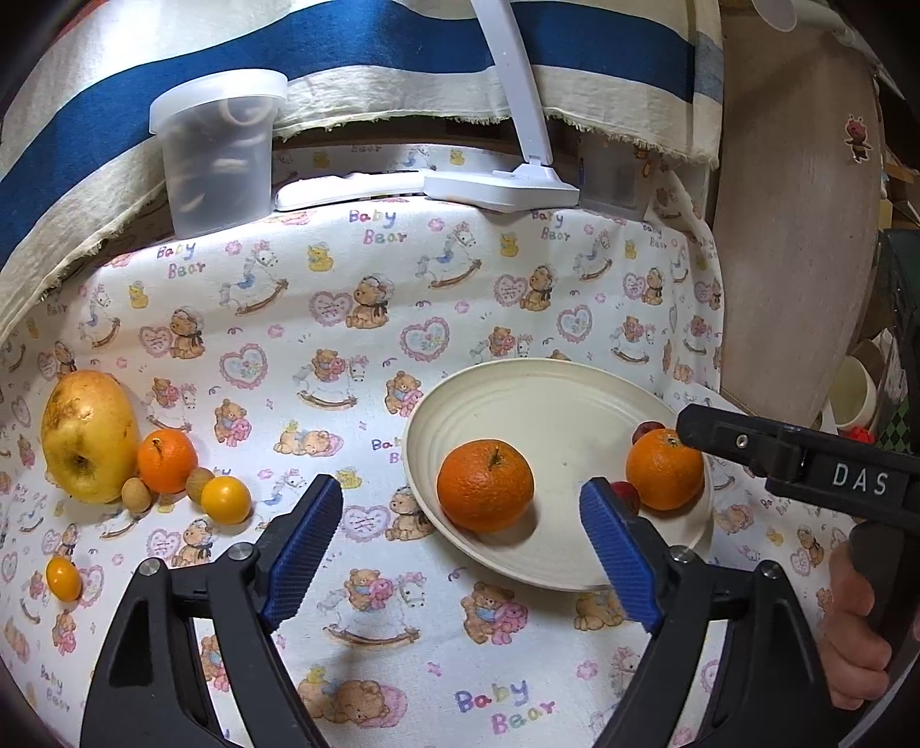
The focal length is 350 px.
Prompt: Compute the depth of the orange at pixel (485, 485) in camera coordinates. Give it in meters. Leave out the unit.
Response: 0.158

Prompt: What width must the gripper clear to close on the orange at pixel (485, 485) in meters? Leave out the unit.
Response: 0.048

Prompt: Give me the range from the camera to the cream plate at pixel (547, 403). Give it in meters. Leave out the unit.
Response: 0.261

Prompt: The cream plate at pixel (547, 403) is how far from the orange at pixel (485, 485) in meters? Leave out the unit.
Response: 0.121

